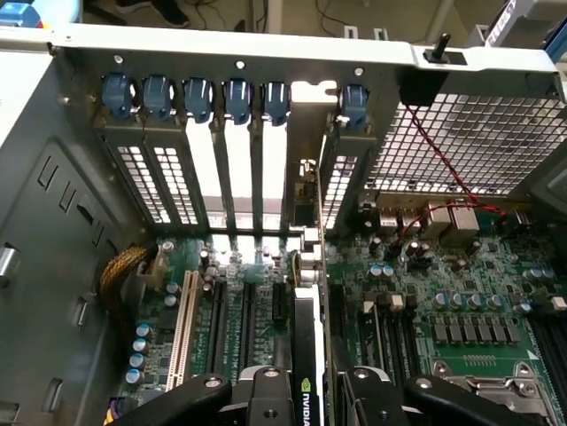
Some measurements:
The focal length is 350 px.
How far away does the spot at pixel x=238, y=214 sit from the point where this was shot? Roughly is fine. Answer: Approx. 25 cm
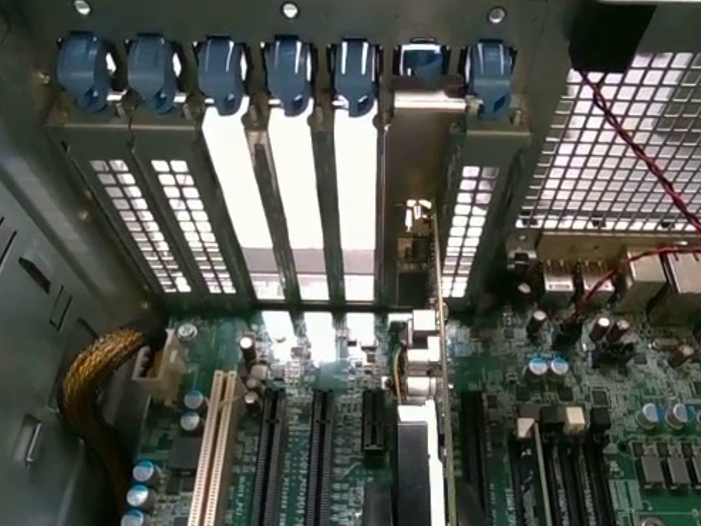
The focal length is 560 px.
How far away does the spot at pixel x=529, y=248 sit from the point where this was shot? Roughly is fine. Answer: Approx. 25 cm
